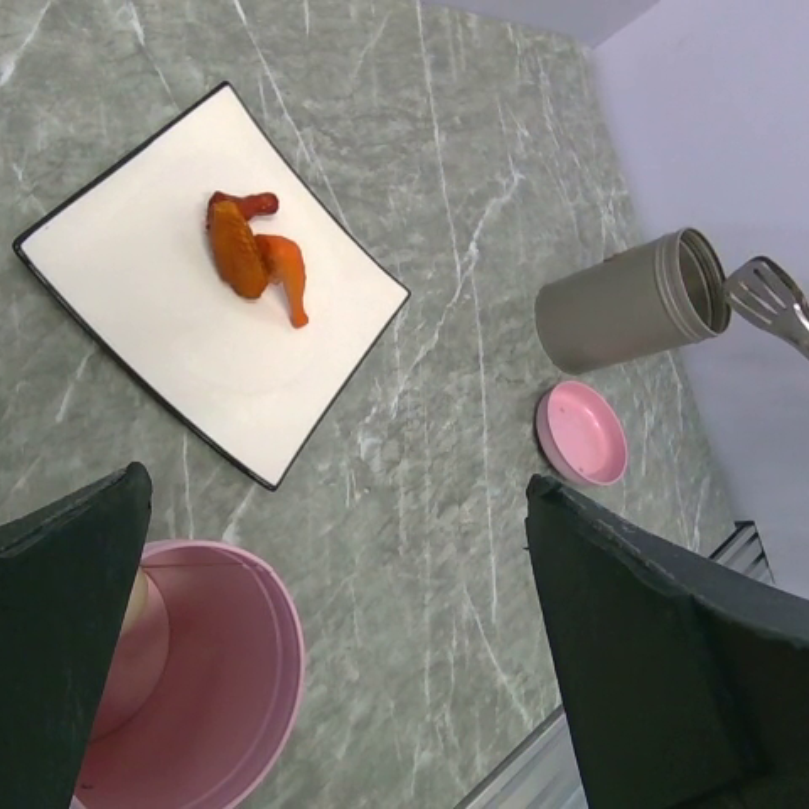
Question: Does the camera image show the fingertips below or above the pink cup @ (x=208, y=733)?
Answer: above

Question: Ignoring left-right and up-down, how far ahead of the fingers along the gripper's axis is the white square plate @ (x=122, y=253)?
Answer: 25.6 cm

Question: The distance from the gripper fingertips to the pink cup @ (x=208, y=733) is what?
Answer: 21.4 cm

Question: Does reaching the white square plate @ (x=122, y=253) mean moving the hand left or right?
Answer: left

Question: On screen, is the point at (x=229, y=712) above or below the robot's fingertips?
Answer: below

